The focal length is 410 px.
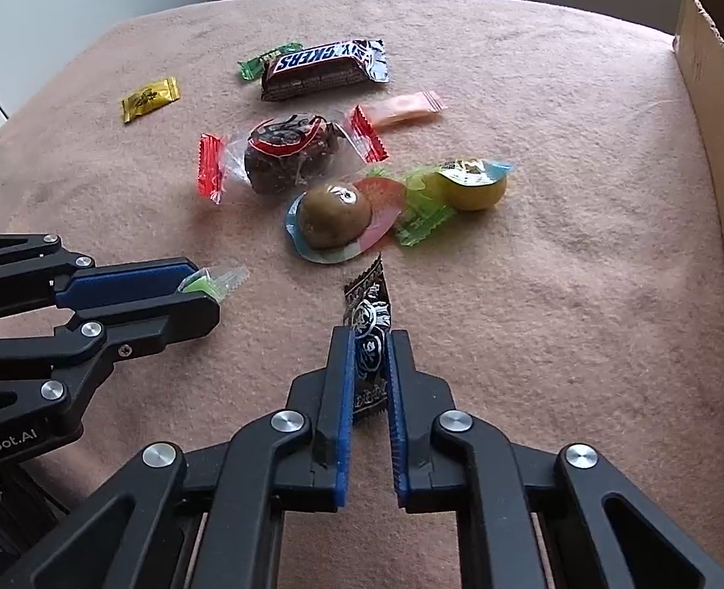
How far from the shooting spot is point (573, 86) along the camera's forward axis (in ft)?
0.63

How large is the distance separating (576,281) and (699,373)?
0.206ft

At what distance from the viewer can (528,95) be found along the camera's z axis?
19.3cm

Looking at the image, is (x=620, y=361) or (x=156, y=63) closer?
(x=620, y=361)

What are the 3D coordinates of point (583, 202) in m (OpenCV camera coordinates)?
(0.096, -0.037, 0.156)

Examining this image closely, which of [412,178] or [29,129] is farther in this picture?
[29,129]

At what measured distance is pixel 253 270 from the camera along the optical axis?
0.16 metres

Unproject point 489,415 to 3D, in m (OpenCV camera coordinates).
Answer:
(0.040, 0.039, 0.123)

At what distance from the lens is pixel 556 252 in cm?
14.7

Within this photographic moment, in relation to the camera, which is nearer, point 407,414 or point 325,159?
point 407,414

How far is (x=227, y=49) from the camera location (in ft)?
0.90

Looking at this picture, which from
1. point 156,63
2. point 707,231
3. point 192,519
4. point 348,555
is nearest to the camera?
point 192,519

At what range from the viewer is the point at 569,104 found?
0.608 feet

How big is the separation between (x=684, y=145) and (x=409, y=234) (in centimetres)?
16.4

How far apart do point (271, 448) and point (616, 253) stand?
0.14m

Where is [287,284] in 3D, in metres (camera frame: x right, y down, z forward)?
(-0.029, -0.004, 0.158)

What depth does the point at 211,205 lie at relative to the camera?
18.6cm

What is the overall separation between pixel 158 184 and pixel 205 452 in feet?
0.57

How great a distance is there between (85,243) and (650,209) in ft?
0.93

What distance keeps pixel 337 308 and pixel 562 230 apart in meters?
0.09

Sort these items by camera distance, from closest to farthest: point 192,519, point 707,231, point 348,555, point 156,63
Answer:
point 192,519, point 348,555, point 707,231, point 156,63

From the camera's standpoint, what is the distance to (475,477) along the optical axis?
69 mm

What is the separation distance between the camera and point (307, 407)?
92 millimetres
